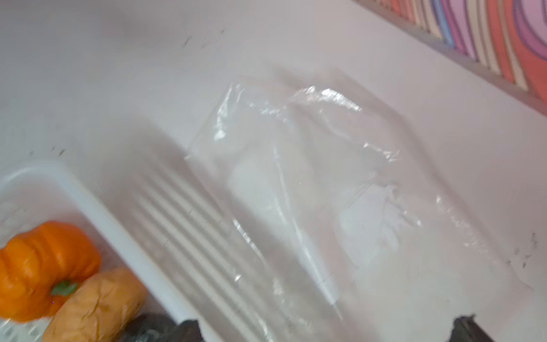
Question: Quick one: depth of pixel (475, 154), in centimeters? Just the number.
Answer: 36.1

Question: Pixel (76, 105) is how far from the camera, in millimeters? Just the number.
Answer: 452

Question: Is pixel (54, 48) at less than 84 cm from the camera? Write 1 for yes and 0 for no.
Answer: 1

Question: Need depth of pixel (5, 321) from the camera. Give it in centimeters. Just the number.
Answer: 36.1

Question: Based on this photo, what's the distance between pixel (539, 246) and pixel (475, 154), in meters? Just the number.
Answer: 0.118

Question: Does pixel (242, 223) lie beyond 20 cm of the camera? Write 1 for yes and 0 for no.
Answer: 1

